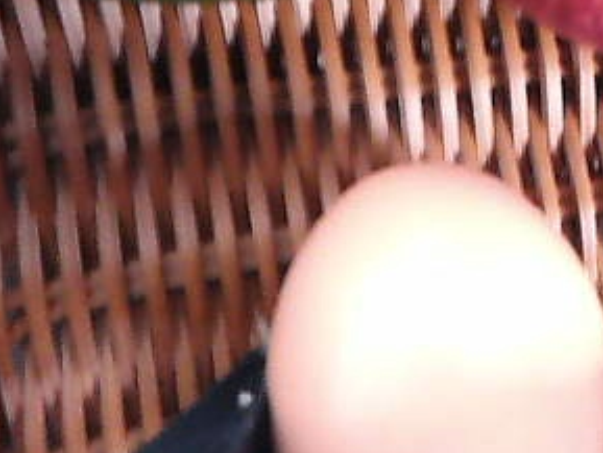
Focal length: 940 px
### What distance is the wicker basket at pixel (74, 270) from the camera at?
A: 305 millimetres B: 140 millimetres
B

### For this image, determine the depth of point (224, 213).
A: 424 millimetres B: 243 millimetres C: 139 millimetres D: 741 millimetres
C

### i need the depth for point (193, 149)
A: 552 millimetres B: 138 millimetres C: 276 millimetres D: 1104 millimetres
B

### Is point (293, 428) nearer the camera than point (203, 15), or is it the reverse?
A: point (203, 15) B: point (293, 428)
B

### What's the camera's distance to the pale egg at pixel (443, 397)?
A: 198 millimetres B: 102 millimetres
B

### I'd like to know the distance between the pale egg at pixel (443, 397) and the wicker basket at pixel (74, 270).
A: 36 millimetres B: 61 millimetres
B

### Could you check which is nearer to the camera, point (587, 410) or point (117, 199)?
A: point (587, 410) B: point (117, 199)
A

